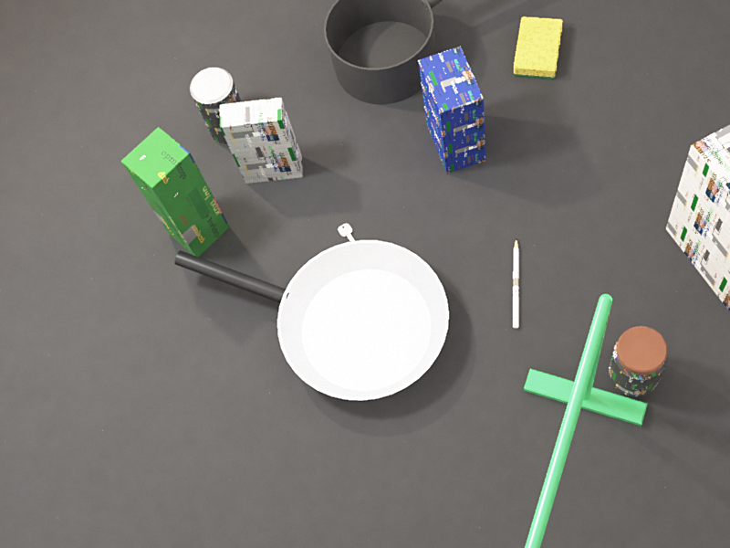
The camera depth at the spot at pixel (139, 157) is one hundred thirty-six centimetres.
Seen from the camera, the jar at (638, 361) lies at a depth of one hundred twenty-seven centimetres.
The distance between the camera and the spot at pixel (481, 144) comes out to one hundred forty-nine centimetres.
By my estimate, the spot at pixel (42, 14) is one hundred seventy-eight centimetres from the camera.
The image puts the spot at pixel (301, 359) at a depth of one hundred forty-two centimetres.
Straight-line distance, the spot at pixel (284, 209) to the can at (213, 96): twenty centimetres.
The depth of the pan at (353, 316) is one hundred forty-five centimetres.
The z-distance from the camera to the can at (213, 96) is one hundred fifty centimetres.
